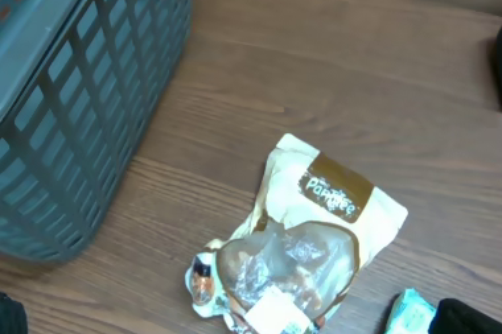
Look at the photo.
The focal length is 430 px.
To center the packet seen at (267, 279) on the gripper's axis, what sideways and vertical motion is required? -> 4.0 cm right, then 19.0 cm down
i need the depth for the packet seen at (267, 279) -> about 38.7 cm
